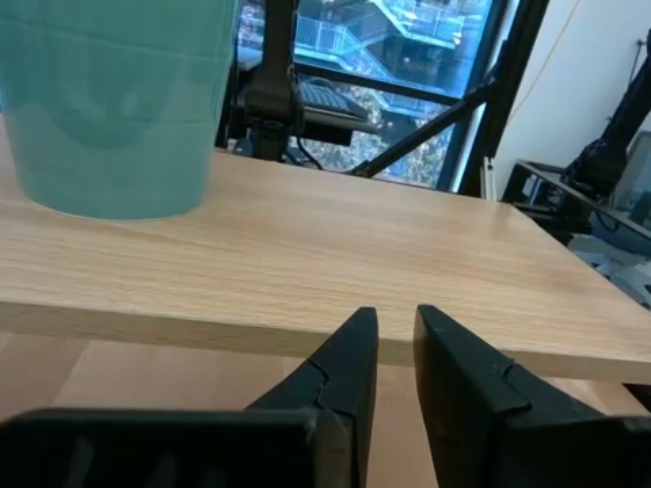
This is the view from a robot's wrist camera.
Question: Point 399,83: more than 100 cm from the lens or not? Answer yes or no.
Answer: yes

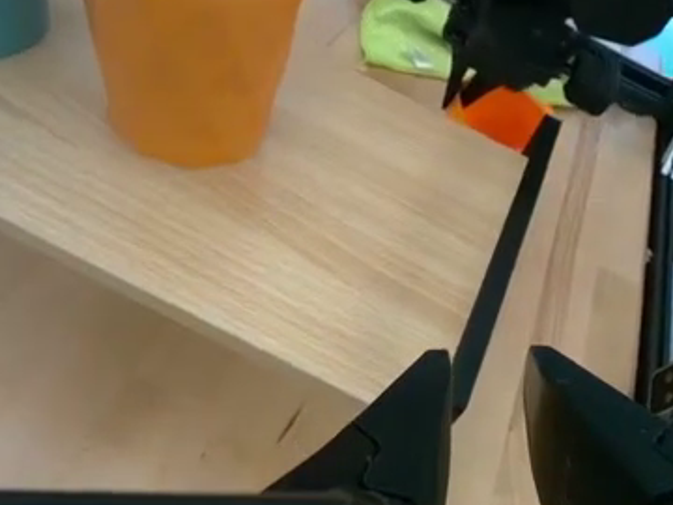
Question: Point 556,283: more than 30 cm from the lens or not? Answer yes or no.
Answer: yes

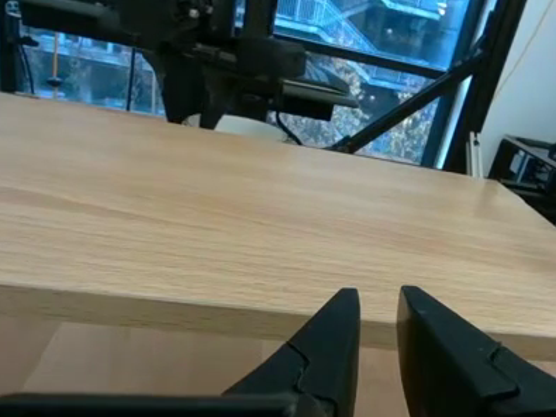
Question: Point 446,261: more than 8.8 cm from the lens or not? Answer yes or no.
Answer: yes

